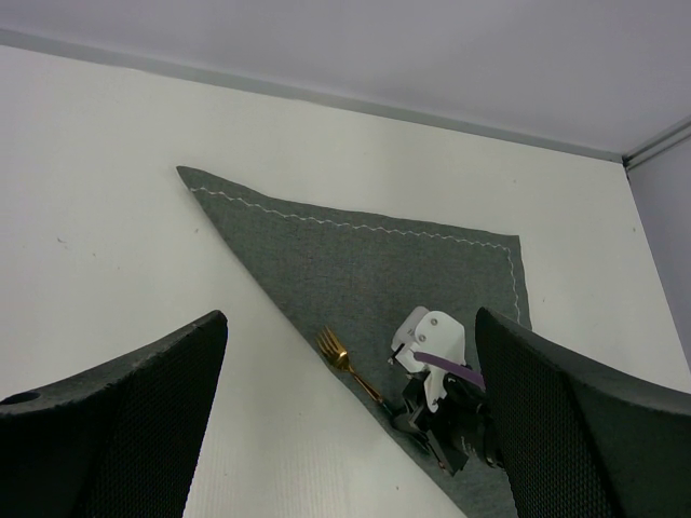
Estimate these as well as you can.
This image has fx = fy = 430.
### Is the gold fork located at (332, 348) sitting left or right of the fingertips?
left

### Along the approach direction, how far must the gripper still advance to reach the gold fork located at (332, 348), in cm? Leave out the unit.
15.0

